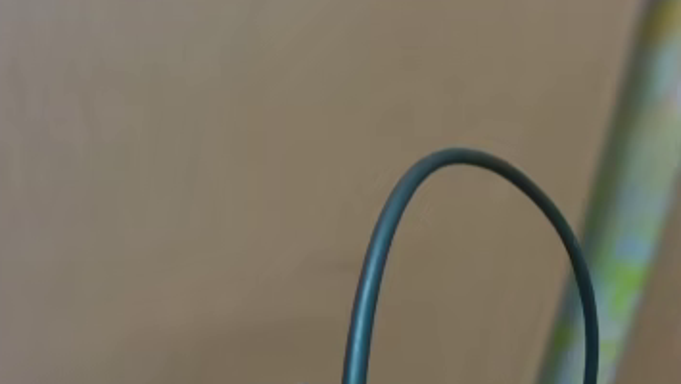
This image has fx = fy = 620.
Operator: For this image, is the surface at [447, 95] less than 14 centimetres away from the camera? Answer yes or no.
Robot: no
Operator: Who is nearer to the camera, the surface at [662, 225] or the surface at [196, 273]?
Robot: surface at [196, 273]
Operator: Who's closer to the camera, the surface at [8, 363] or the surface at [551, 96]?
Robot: surface at [8, 363]
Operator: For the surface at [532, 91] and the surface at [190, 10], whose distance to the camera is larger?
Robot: surface at [532, 91]
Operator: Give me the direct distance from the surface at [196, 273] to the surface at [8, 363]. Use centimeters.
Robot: 8.7
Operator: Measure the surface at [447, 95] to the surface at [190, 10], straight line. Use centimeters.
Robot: 13.2
